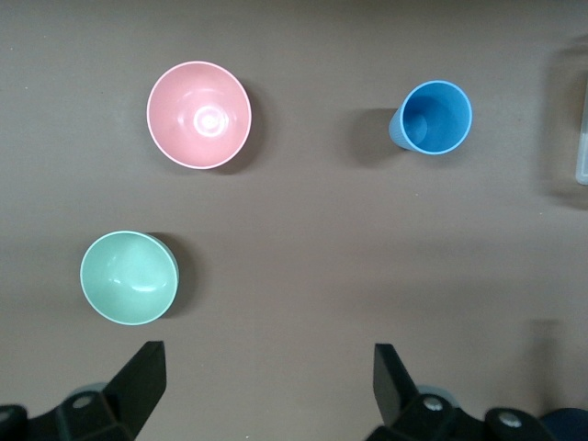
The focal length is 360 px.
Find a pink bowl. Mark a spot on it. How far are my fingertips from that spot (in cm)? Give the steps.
Where the fingertips would meet: pixel (272, 351), depth ≈ 16.4 cm
Pink bowl: pixel (198, 107), depth ≈ 49.2 cm
Ahead = object depth − fingertip depth = 49.2 − 16.4 = 32.8 cm
Right of the fingertips ≈ -12.4 cm
Down from the fingertips ≈ -21.8 cm
Straight-line distance = √(ahead² + right² + down²) = √(32.8² + (-12.4)² + (-21.8)²) = 41.3 cm
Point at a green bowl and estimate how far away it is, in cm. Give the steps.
Position in the image: (130, 275)
Opposite edges: (81, 268), (177, 287)
Size in the image = √((177 − 81)² + (287 − 268)²) = 98 px
Physical size ≈ 13.2 cm
Depth = focal length × physical size / size in the image = 360 × 13.2 / 98 = 48.5 cm
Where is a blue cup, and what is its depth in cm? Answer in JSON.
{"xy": [432, 123], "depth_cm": 48.8}
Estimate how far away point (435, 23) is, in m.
0.49
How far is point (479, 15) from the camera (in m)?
0.48
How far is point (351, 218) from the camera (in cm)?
52.5
